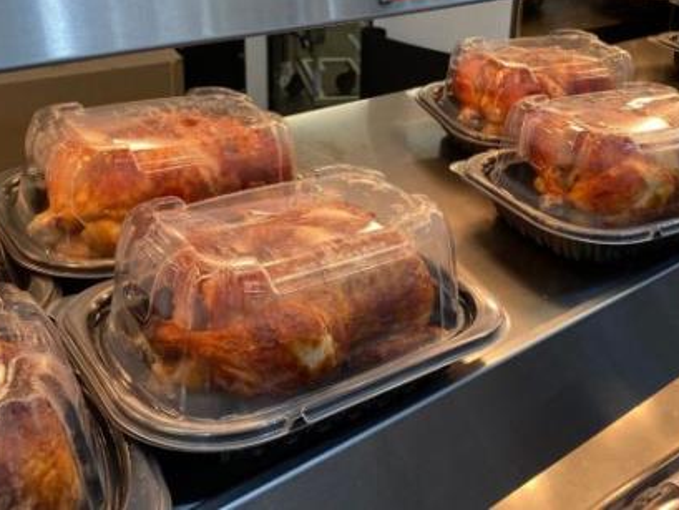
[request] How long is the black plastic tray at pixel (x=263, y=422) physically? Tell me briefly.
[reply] About 9.6 in, I think.
